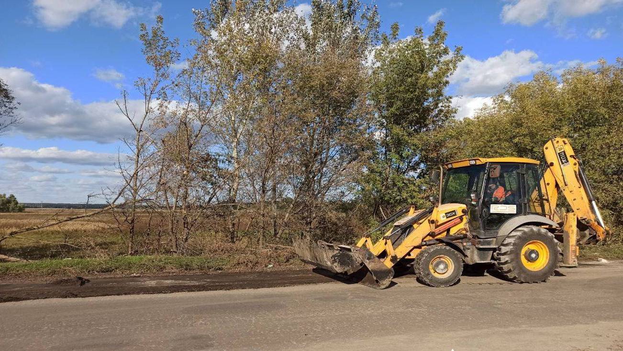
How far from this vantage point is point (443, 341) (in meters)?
5.28

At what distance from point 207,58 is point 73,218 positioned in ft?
20.0

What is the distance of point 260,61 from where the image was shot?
1380cm

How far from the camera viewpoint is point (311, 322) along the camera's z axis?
20.0 feet

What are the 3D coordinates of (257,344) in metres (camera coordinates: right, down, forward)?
(-0.67, 2.07, 5.17)

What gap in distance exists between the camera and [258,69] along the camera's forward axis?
1375 cm

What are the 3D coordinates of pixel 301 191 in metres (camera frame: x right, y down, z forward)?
(-0.35, 0.53, 14.23)

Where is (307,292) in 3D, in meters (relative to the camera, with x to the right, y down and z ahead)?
(-0.07, 2.27, 8.18)

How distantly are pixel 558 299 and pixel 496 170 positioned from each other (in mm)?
2881

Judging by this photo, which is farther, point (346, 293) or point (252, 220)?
point (252, 220)

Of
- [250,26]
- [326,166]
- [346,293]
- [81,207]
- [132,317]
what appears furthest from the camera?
[250,26]

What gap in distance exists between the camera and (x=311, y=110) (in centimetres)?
1416

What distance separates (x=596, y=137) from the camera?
16.2 m

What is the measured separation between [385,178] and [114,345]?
11571 mm

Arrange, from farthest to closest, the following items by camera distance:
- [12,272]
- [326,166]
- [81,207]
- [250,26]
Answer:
[250,26] → [326,166] → [81,207] → [12,272]

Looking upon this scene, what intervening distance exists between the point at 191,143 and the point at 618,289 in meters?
11.2

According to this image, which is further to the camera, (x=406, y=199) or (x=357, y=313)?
(x=406, y=199)

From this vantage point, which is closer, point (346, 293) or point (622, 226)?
point (346, 293)

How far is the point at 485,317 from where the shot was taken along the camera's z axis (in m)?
6.40

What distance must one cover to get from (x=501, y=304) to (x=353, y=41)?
675 inches

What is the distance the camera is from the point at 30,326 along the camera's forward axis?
5.85 meters

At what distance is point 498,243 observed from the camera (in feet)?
30.1

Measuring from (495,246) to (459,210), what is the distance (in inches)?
45.2
